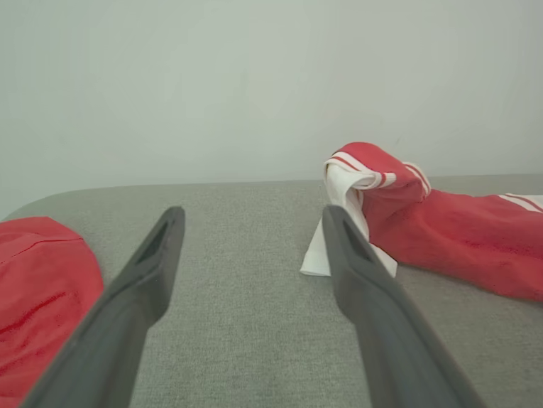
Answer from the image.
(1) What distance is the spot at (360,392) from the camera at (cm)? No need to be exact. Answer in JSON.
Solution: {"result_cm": 20}
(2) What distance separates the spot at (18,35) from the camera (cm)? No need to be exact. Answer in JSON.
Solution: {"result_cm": 50}
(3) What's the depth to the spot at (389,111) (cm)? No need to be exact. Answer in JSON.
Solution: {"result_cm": 61}
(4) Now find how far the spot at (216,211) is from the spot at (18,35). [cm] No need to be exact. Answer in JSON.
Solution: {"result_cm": 45}
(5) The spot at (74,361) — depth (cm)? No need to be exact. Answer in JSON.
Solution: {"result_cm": 6}
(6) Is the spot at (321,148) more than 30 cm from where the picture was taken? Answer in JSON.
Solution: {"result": true}
